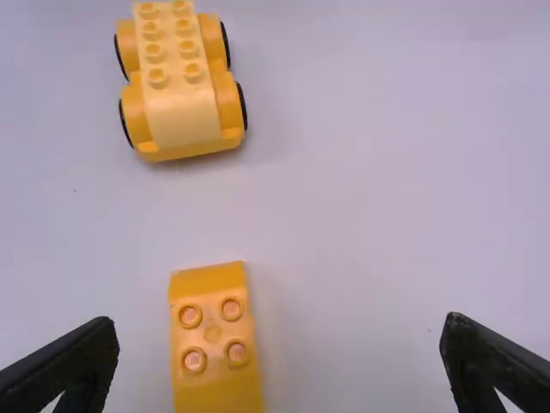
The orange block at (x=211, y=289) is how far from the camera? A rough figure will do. It's roughly 13 centimeters from the lens.
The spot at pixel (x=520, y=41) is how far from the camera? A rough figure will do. It's roughly 24 centimeters from the lens.
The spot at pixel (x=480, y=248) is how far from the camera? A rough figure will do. It's roughly 17 centimeters from the lens.
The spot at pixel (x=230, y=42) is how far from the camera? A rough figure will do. It's roughly 22 centimeters from the lens.
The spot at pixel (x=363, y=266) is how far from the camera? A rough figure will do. It's roughly 16 centimeters from the lens.
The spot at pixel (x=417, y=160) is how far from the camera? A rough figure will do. It's roughly 19 centimeters from the lens.
